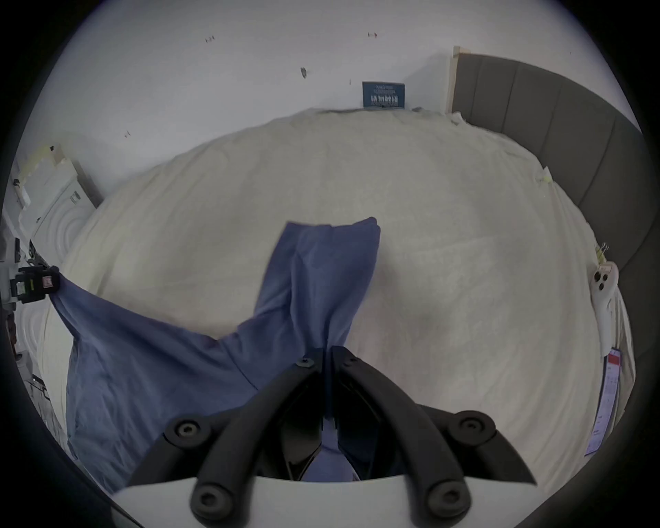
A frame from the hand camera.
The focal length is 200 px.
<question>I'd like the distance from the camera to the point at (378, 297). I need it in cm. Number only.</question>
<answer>16</answer>
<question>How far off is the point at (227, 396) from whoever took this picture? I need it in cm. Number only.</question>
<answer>12</answer>
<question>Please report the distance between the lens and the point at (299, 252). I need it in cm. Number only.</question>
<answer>18</answer>
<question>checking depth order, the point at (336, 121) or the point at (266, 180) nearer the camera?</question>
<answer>point at (266, 180)</answer>
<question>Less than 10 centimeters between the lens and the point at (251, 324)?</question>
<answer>No.</answer>
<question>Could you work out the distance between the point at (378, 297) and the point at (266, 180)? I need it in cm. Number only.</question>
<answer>24</answer>
